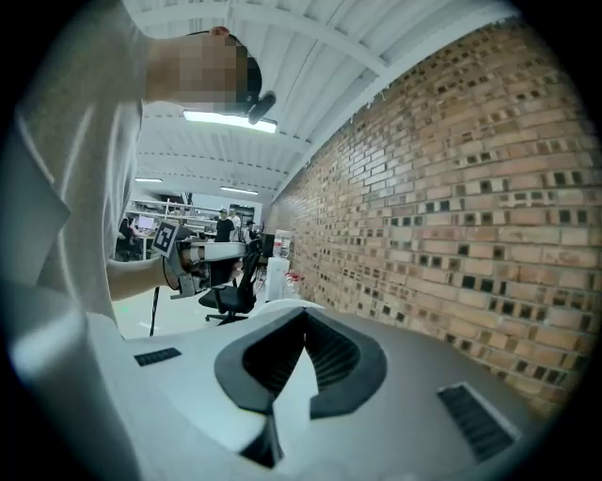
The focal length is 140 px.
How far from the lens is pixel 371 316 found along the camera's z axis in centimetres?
71.8

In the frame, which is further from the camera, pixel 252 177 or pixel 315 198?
pixel 252 177

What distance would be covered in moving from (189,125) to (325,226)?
2663 millimetres

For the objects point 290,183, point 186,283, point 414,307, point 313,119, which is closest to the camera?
point 186,283

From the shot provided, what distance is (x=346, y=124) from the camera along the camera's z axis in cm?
112.2

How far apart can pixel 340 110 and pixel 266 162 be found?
200.9cm

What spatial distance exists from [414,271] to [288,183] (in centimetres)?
291.5

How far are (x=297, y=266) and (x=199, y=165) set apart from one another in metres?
3.429

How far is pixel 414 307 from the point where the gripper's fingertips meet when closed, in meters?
0.693

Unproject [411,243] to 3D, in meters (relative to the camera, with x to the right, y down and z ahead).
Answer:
(0.512, 0.023, 0.568)

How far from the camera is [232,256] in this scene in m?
0.229

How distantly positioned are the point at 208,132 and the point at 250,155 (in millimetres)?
957

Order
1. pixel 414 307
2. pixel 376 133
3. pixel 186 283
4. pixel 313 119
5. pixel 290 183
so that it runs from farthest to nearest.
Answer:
pixel 290 183, pixel 313 119, pixel 376 133, pixel 414 307, pixel 186 283

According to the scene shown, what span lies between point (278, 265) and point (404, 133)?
1.831 m

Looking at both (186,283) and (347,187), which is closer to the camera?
(186,283)

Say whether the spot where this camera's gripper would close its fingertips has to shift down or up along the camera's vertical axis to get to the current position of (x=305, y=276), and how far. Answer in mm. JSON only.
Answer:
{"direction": "down", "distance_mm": 395}

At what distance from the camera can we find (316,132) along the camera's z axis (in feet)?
5.964

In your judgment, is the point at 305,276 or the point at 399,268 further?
the point at 305,276

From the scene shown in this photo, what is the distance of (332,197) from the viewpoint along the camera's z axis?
4.193ft

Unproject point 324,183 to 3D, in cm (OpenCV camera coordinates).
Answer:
(24.1, -59.4, 146.0)

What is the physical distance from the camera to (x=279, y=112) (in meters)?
1.504

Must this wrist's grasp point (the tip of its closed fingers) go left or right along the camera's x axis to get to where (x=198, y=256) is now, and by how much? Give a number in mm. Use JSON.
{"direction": "left", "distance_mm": 175}

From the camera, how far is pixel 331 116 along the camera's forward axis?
145.8 centimetres

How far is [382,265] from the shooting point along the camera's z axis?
71.1cm

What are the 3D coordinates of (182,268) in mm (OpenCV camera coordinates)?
(-207, 51, 204)

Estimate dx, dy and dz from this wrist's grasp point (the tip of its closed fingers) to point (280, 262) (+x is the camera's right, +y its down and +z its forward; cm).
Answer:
(-27.1, 26.4, 177.0)

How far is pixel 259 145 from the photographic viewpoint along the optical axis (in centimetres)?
225.8
